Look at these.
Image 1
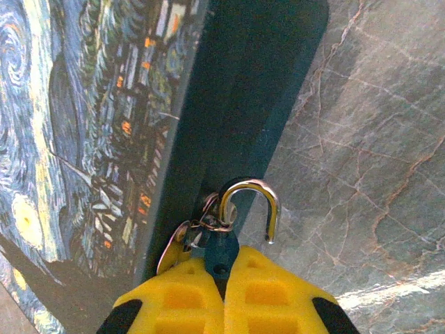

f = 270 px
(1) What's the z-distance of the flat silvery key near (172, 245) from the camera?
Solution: 7.4 centimeters
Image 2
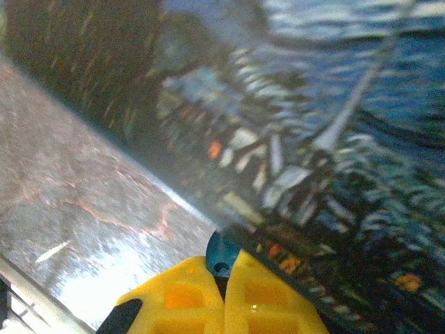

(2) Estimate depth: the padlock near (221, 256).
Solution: 8.5 centimeters
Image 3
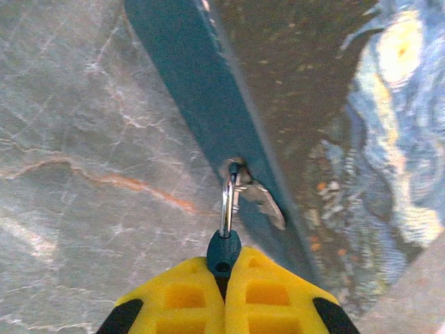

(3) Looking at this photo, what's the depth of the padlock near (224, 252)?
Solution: 8.5 centimeters
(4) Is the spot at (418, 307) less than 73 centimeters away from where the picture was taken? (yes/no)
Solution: yes
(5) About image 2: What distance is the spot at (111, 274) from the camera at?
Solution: 19.7 centimeters
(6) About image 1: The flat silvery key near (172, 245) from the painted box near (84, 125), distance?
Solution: 4.0 centimeters
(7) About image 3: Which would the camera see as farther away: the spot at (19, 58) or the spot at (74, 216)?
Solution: the spot at (74, 216)
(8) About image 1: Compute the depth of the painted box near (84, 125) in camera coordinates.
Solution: 7.2 centimeters
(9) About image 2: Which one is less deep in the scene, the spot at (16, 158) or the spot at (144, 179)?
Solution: the spot at (144, 179)
